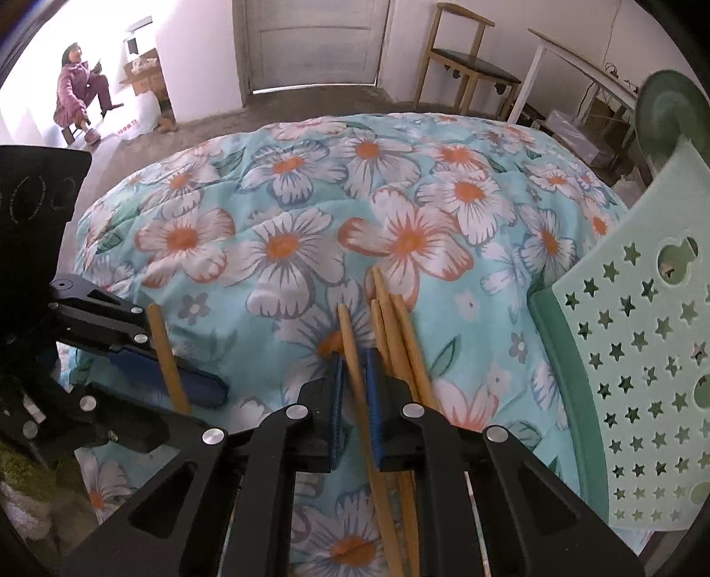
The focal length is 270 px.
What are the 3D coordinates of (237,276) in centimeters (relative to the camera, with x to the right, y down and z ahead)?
(-5.8, -0.9, 13.1)

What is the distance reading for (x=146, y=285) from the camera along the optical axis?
0.410ft

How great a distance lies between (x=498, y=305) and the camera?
12.9 cm

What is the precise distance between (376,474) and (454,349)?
6.4 centimetres

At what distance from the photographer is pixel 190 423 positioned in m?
0.07

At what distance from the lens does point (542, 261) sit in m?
0.15

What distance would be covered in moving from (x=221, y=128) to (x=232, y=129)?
0.07 m

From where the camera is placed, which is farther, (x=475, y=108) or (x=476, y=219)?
(x=475, y=108)

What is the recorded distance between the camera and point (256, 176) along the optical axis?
0.534ft

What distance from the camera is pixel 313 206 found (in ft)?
0.50

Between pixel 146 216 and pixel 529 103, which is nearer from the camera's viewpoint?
pixel 146 216

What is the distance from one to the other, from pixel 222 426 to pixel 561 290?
18.8cm

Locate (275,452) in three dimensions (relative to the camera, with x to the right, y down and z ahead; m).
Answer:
(-0.020, 0.042, 0.061)

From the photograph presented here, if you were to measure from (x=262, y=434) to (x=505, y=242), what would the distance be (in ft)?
0.51

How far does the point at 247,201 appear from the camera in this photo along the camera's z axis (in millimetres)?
154

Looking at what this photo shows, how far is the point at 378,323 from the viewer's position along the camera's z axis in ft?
0.41

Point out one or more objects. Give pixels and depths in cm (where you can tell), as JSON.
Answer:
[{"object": "wooden chair", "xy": [466, 62]}, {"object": "bedspread", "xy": [284, 248], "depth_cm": 13.9}, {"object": "basket", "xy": [639, 355]}]

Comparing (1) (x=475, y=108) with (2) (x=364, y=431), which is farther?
(1) (x=475, y=108)
